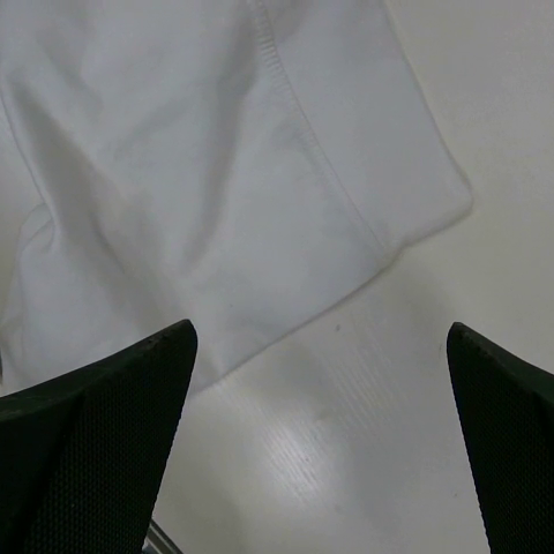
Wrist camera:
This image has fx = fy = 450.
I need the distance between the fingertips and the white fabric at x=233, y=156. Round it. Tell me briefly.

It's 17 cm.

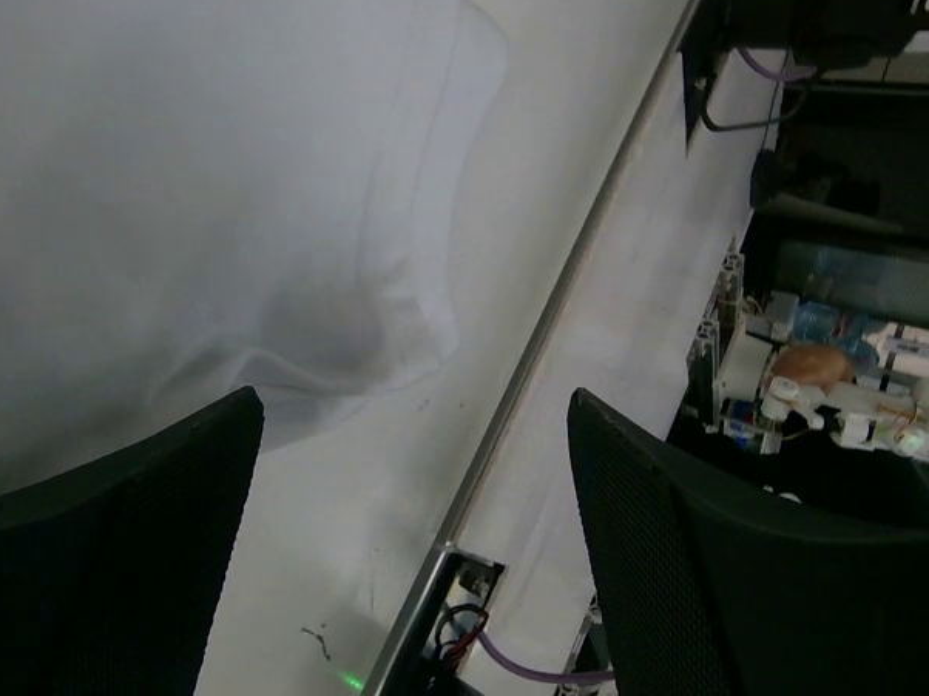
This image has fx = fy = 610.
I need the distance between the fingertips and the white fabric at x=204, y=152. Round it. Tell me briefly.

It's 9 cm.

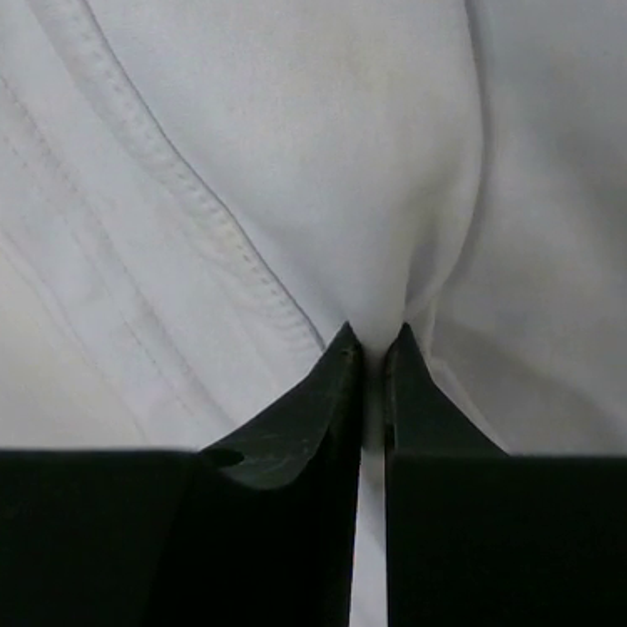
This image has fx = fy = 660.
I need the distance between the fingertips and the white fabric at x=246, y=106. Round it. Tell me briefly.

It's 6 cm.

